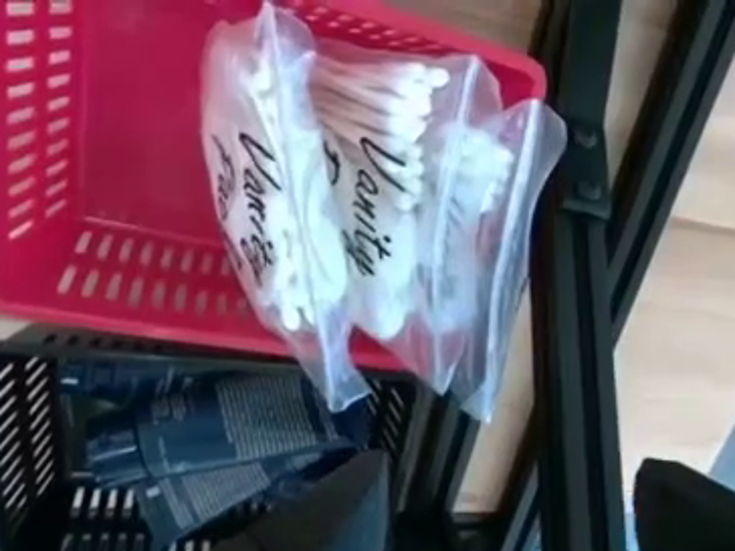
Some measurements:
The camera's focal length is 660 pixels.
How far to the left or right of where the gripper is pointing is the red bin @ (83, 180)? Roughly is fine. Lining my fingers up with the red bin @ (83, 180) takes a sideways move of 14 cm to the left.
Please tell me how far I should go up or down in the end effector's frame to center on the red bin @ (83, 180). Roughly is fine. From the hand camera's perspective, the red bin @ (83, 180) is offset from the gripper centerline by 4 cm up.
How far forward along the tool axis does the red bin @ (83, 180) sit relative to the gripper's fingertips? Roughly is fine. The forward distance from the fingertips along the tool axis to the red bin @ (83, 180) is 14 cm.
